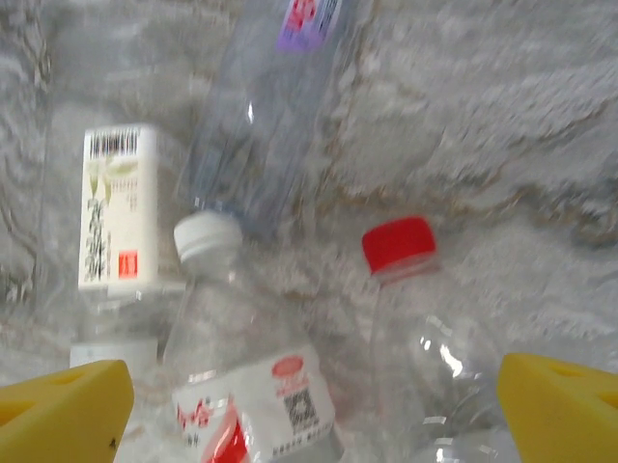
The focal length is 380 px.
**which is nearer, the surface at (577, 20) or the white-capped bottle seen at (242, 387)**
The white-capped bottle seen at (242, 387)

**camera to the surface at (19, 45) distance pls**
About 28.7 cm

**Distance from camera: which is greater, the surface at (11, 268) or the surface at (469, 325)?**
The surface at (11, 268)

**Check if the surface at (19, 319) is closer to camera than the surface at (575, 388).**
No

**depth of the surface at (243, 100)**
About 23.8 cm

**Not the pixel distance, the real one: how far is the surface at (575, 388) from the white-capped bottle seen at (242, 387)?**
About 10.8 cm

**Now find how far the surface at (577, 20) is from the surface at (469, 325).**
About 17.8 cm

